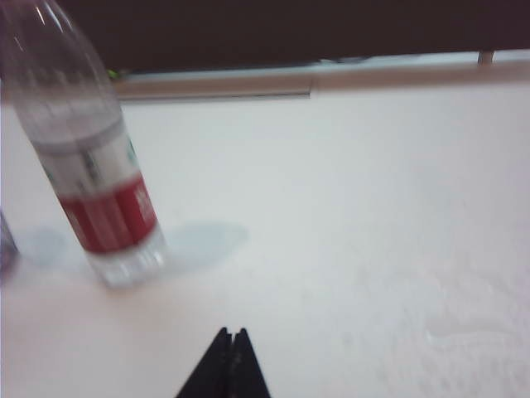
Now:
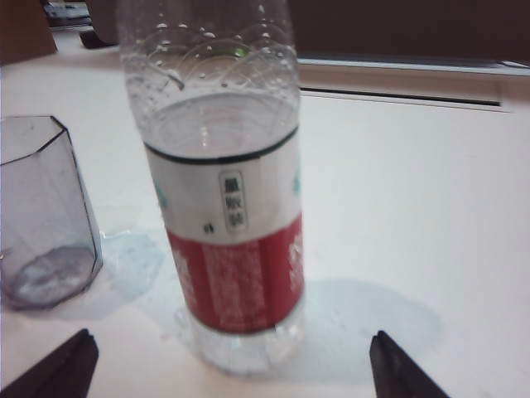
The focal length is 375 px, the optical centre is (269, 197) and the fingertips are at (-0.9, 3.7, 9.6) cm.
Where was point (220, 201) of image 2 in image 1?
[83, 168]
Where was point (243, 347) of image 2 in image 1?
[126, 267]
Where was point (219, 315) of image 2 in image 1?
[101, 241]
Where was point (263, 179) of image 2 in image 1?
[104, 151]
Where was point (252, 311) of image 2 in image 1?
[120, 233]
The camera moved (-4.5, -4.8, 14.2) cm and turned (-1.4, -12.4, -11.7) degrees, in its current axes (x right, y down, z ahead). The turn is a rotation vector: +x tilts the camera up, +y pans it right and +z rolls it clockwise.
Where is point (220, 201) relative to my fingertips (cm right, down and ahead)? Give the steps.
In image 1: (83, 168)
Lens distortion: small
Without the rotation = (83, 168) rotated by (1.4, 12.4, 11.7) degrees = (184, 135)
Parallax in y = 135 - 201 = -66 px
Pixels from centre = 135 - 197 = -62 px
Depth = (focal length × move down - pixels from centre × move ahead) / parallax = (375 × (-4.8) - (-62) × 14.2) / (-66) = (-1800 - (-880.4)) / (-66) = -919.6 / (-66) = 13.9 cm
Right of the camera = (x - centre x) × depth / focal length = (220 - 269) × 13.9 / 375 = -1.8 cm
Down from the camera = (y - centre y) × depth / focal length = (201 - 197) × 13.9 / 375 = 0.1 cm
Offset = (right, down, depth) - fingertips = (-1.8, 0.1, 13.9) - (-0.9, 3.7, 9.6) = (-0.9, -3.6, 4.3) cm
Would the fingertips close on that exact spot? no
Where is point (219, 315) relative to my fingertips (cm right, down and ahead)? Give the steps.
In image 1: (101, 241)
Lens distortion: small
Without the rotation = (101, 241) rotated by (1.4, 12.4, 11.7) degrees = (187, 204)
Parallax in y = 204 - 315 = -111 px
Pixels from centre = 204 - 197 = 7 px
Depth = (focal length × move down - pixels from centre × move ahead) / parallax = (375 × (-4.8) - 7 × 14.2) / (-111) = (-1800 - 99.4) / (-111) = -1899.4 / (-111) = 17.1 cm
Right of the camera = (x - centre x) × depth / focal length = (219 - 269) × 17.1 / 375 = -2.3 cm
Down from the camera = (y - centre y) × depth / focal length = (315 - 197) × 17.1 / 375 = 5.4 cm
Offset = (right, down, depth) - fingertips = (-2.3, 5.4, 17.1) - (-0.9, 3.7, 9.6) = (-1.4, 1.7, 7.5) cm
Would the fingertips close on that exact spot? no
